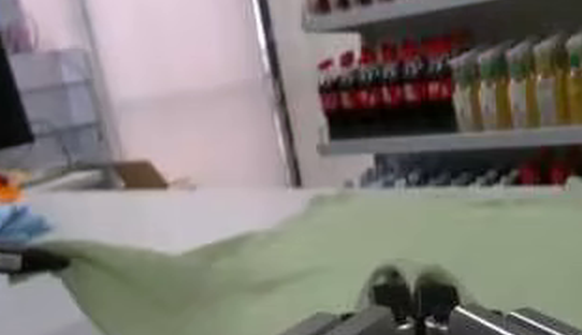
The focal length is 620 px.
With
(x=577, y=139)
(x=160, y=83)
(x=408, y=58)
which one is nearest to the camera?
(x=577, y=139)

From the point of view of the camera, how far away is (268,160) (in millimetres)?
2864

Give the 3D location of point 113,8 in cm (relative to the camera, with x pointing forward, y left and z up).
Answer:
(328.6, 86.8, 79.8)

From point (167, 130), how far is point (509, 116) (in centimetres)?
212.4

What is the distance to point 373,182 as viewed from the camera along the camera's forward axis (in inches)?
71.76

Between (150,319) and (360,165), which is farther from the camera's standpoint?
(360,165)

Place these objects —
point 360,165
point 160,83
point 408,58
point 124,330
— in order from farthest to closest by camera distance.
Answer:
point 160,83 → point 360,165 → point 408,58 → point 124,330

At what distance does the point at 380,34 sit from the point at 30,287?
55.95 inches

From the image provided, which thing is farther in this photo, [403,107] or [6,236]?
[403,107]

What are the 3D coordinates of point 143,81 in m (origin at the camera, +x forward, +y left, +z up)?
(3.283, 0.722, 0.434)

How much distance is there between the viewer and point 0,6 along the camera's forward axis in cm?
369.3

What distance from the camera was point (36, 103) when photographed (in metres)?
3.554

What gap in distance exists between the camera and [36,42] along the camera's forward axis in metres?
3.789

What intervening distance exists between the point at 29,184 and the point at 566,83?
4.510 feet

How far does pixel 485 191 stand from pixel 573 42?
76.4 cm

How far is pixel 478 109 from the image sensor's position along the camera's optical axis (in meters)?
1.515

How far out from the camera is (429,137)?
5.181ft

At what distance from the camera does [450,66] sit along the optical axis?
1.549 meters

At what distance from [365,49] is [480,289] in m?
1.465

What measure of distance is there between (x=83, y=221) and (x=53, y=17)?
283.6 centimetres

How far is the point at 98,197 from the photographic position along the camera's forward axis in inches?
50.66

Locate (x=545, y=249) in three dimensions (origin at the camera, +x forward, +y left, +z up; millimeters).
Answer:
(537, -232, -75)

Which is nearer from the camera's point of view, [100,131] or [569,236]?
[569,236]
